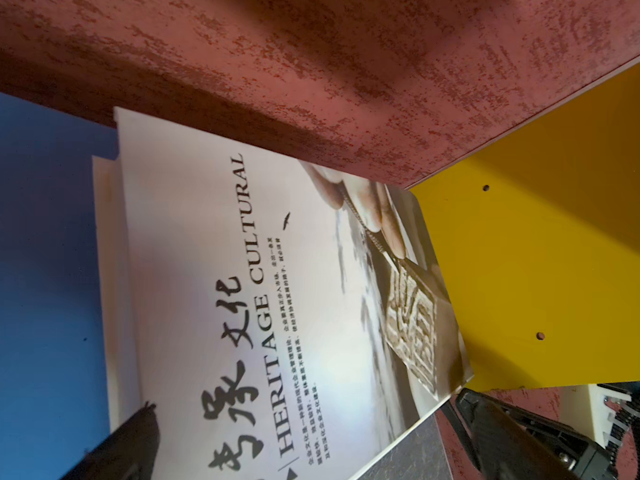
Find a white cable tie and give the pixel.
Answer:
(636, 414)

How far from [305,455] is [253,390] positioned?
0.037 m

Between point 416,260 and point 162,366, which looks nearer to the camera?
point 162,366

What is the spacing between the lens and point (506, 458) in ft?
0.260

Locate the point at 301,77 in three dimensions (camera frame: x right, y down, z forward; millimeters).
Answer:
(-19, -156, 326)

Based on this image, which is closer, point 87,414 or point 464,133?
point 87,414

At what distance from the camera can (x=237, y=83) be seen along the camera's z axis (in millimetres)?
313

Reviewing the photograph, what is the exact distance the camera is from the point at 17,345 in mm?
135

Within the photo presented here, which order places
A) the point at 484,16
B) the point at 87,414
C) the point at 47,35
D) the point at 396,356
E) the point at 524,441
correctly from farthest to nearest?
the point at 484,16 → the point at 47,35 → the point at 396,356 → the point at 87,414 → the point at 524,441

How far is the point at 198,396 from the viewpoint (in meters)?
0.109

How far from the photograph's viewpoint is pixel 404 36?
311 mm

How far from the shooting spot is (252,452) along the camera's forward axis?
11.8 cm

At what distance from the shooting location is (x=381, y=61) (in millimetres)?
333

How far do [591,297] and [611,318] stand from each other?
17 mm

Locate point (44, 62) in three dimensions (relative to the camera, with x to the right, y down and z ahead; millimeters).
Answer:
(-218, -131, 247)

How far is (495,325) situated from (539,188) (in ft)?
0.382

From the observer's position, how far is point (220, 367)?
0.118 metres

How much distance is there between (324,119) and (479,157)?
0.189m
